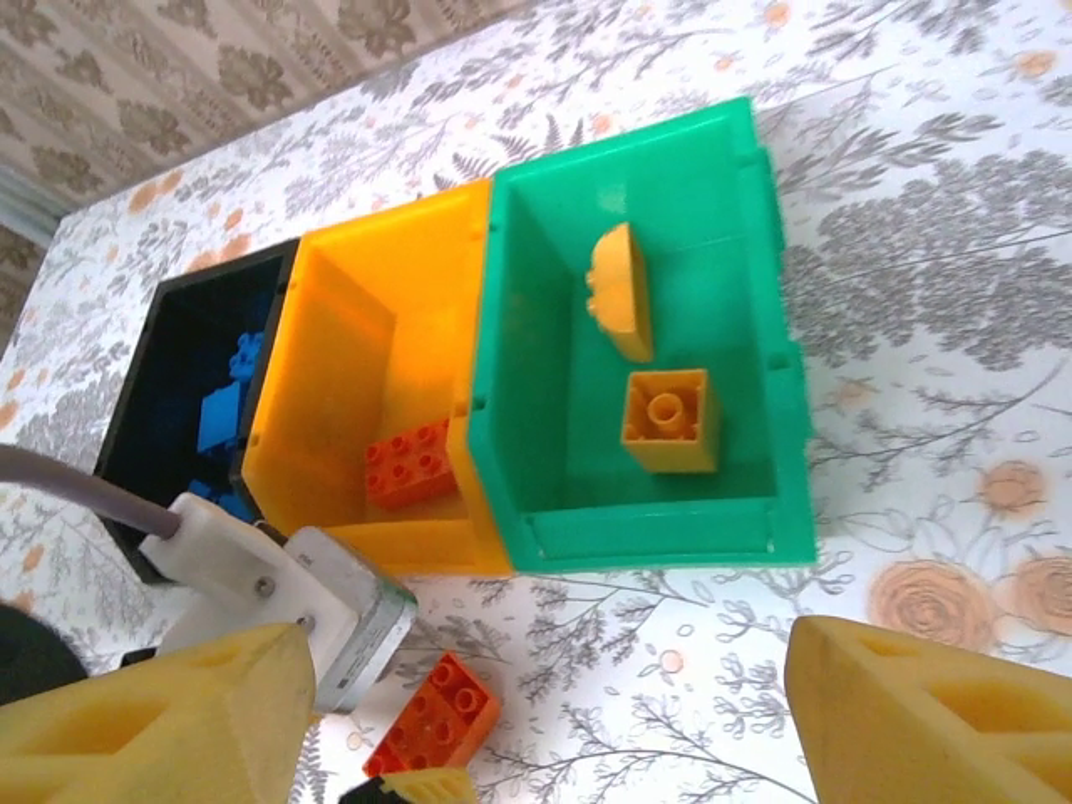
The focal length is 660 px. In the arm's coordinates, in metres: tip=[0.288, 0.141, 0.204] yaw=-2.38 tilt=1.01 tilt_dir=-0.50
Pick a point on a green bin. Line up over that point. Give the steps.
Green bin: pixel (637, 536)
Where the gripper would land: (770, 710)
Offset right in the picture ≈ -0.033 m
Offset up in the picture ≈ 0.061 m
Picture right, in the arm's axes = (cos(yaw), sin(yaw)) = (cos(-2.38), sin(-2.38)) = (-0.724, -0.690)
Picture up, in the arm's axes = (-sin(yaw), cos(yaw)) = (0.690, -0.724)
Move = offset right × picture right + offset up × picture up = -0.033 × (-0.724, -0.690) + 0.061 × (0.690, -0.724) = (0.066, -0.021) m
Target = tip + move = (0.288, 0.141) + (0.066, -0.021) = (0.354, 0.120) m
Distance to move = √(0.066² + (-0.021)²) = 0.069 m
Lined up already (within 0.02 m)? 0.069 ≥ 0.02, so no
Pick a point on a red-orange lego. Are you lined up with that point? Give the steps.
Red-orange lego: pixel (409, 464)
Where the gripper would land: (770, 710)
Offset right in the picture ≈ -0.153 m
Offset up in the picture ≈ 0.121 m
Picture right, in the arm's axes = (cos(yaw), sin(yaw)) = (cos(-2.38), sin(-2.38)) = (-0.724, -0.690)
Picture up, in the arm's axes = (-sin(yaw), cos(yaw)) = (0.690, -0.724)
Move = offset right × picture right + offset up × picture up = -0.153 × (-0.724, -0.690) + 0.121 × (0.690, -0.724) = (0.194, 0.018) m
Target = tip + move = (0.288, 0.141) + (0.194, 0.018) = (0.482, 0.159) m
Distance to move = √(0.194² + 0.018²) = 0.195 m
Lined up (within 0.02 m)? 0.195 ≥ 0.02, so no
